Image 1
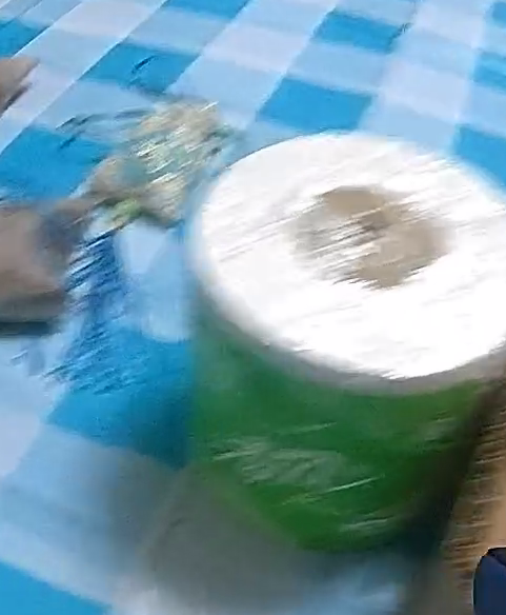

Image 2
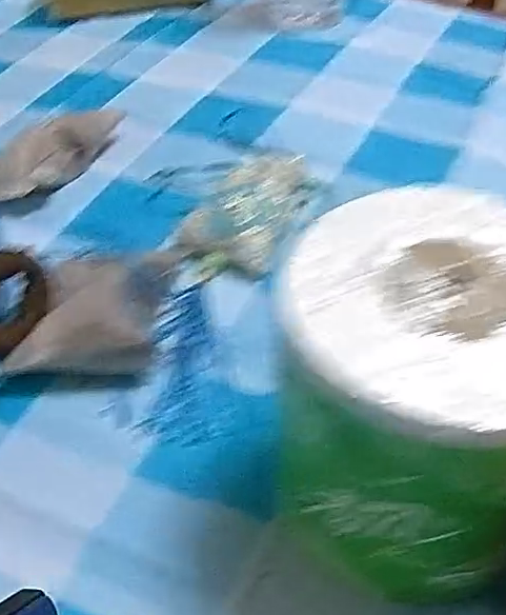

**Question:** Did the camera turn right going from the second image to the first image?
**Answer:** yes

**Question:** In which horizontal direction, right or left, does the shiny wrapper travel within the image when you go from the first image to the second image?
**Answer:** right

